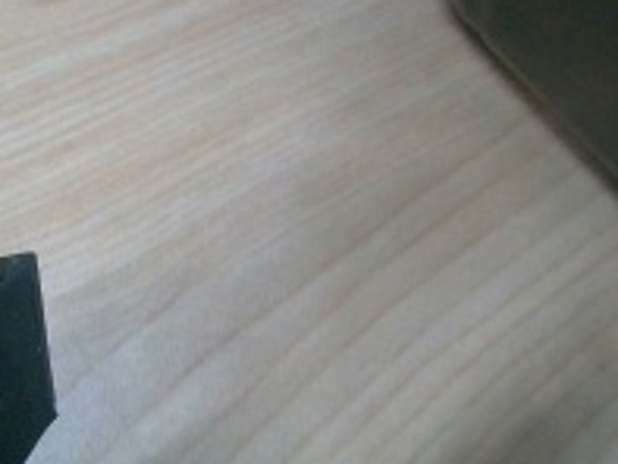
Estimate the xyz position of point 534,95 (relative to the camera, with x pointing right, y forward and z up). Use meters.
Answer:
(0.056, 0.168, 0.033)

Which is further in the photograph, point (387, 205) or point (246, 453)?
point (387, 205)

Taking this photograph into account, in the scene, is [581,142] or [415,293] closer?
[415,293]

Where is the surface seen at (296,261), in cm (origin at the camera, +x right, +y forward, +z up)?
(-0.3, 14.1, -0.6)

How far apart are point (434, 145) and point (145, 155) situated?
66 millimetres

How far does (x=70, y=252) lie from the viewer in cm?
14.0

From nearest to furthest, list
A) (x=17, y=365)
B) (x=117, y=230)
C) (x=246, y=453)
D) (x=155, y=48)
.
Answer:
1. (x=17, y=365)
2. (x=246, y=453)
3. (x=117, y=230)
4. (x=155, y=48)

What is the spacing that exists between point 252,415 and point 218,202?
4.7cm

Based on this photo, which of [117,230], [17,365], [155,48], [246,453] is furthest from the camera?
[155,48]

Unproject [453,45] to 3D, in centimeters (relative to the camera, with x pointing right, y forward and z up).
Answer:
(3.7, 17.6, 4.7)

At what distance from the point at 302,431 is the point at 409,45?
4.01 inches

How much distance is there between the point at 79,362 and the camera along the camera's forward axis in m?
0.128

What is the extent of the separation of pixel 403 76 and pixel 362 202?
39mm

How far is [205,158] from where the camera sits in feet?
0.504

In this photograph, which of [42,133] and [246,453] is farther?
[42,133]

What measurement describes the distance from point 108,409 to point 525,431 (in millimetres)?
77

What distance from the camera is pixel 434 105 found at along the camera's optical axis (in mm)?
165

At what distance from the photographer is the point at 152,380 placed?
0.126m

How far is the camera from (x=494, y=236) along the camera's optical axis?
146mm

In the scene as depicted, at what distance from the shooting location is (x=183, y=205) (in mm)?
147

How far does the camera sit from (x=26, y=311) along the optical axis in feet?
0.274

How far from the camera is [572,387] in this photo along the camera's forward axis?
0.129m
